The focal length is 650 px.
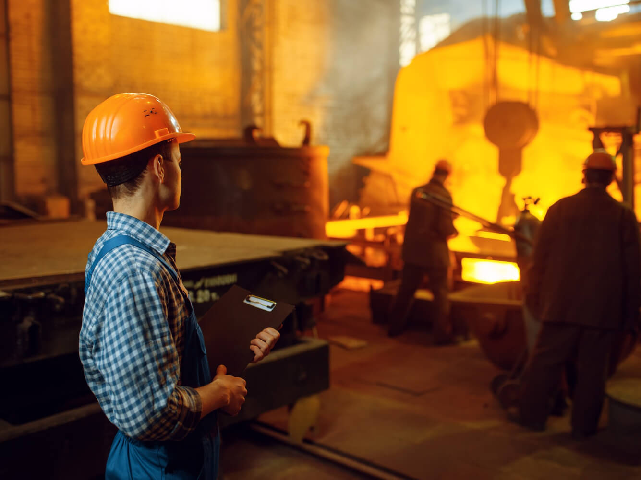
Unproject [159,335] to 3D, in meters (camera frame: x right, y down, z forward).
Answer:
(-0.35, 0.21, 1.41)

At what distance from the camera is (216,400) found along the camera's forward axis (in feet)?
5.05

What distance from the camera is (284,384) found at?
11.8 feet

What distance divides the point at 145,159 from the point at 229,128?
12620 millimetres

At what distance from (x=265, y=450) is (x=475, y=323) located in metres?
2.01

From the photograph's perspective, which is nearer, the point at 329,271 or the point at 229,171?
the point at 329,271

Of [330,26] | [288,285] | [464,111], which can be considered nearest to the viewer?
[288,285]

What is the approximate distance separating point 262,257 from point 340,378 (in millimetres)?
2403

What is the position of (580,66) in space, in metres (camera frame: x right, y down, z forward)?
(4.00, -2.67, 9.95)

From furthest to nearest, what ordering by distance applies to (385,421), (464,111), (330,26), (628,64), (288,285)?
(330,26) > (464,111) > (628,64) > (385,421) > (288,285)

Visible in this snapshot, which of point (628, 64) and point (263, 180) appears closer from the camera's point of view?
point (263, 180)

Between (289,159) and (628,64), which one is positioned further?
(628,64)

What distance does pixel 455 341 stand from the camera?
6.66 m

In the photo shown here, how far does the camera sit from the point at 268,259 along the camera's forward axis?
11.2ft

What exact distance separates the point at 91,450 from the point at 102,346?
144cm

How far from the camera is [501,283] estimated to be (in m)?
5.76

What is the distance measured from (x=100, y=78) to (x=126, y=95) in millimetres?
10592

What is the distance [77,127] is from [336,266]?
8.45 meters

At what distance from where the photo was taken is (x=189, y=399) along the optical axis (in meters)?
1.46

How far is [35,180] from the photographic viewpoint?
36.0 feet

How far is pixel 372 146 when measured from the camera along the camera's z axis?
1708 centimetres

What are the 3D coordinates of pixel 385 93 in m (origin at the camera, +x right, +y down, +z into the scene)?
(1.73, -3.90, 17.21)

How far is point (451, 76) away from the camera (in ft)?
41.8
